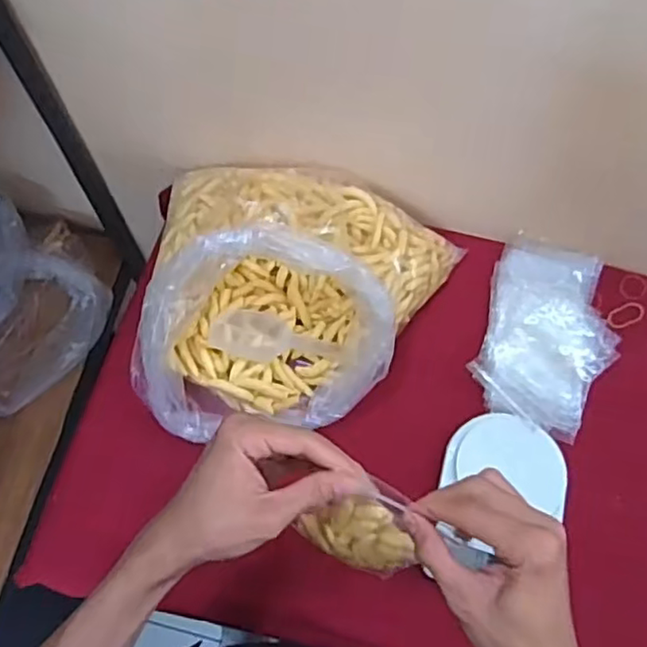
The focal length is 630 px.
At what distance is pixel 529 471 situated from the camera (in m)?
0.660

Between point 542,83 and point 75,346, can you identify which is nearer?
point 542,83

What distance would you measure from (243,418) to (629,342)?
0.511 m

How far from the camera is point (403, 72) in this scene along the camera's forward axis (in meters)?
0.761

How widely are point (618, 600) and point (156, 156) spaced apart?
73.2 centimetres

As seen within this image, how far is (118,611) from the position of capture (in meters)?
0.391

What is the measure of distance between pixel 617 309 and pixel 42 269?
784mm

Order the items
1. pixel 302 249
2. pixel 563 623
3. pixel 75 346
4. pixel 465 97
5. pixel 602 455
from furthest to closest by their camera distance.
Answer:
pixel 75 346 > pixel 465 97 > pixel 602 455 > pixel 302 249 > pixel 563 623

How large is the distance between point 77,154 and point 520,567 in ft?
2.329

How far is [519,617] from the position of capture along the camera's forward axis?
36.3cm

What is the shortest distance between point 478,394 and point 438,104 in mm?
355

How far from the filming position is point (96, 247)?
1.002 m

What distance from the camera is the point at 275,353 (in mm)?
714

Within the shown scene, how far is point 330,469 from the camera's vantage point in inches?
16.49

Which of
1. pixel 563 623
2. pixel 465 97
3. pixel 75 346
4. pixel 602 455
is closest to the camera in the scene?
pixel 563 623

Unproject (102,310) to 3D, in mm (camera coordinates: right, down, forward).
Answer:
(-334, -20, 957)

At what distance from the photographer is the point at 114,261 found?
3.324 feet

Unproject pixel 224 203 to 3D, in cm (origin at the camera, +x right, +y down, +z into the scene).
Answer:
(-11.4, -13.7, 72.5)

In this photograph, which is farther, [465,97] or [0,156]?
[0,156]

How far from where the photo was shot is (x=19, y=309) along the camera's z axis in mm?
966

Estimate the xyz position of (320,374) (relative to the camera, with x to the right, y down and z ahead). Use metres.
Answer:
(-0.003, 0.058, 0.715)

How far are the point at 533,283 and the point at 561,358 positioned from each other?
0.096 metres

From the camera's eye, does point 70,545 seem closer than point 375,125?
Yes
